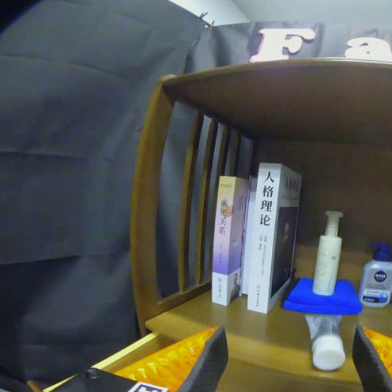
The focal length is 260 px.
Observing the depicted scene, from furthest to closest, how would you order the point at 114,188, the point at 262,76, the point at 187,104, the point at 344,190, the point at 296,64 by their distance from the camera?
the point at 114,188, the point at 344,190, the point at 187,104, the point at 262,76, the point at 296,64

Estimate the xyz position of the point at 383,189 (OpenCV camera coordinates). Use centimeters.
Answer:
(37.1, -2.7, 42.5)

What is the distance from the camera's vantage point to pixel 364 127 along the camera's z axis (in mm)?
363

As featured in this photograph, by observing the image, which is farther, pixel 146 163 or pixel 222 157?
pixel 222 157

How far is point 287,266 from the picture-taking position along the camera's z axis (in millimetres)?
438

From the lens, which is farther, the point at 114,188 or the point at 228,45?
the point at 228,45

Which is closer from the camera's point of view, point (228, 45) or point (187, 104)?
point (187, 104)

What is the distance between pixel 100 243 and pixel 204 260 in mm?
500

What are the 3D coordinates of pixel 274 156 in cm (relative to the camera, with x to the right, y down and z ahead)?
(17.2, -10.7, 56.8)

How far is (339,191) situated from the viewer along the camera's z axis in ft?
1.566

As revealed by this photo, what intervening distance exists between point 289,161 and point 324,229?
0.191m

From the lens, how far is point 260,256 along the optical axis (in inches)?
14.50

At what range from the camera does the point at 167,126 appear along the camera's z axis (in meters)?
0.355

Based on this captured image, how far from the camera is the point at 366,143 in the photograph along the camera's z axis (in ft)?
1.462

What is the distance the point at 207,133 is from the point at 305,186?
0.824 ft

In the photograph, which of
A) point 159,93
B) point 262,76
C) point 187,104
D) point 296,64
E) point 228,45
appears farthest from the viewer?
point 228,45

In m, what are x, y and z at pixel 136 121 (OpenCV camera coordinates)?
(-0.247, -0.319, 0.935)

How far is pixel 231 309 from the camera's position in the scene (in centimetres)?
37.8

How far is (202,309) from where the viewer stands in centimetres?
37.9

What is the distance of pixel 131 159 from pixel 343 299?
823mm

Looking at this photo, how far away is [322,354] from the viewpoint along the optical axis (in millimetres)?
193

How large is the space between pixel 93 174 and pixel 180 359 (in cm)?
83.9

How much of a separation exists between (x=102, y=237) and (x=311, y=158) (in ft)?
2.270
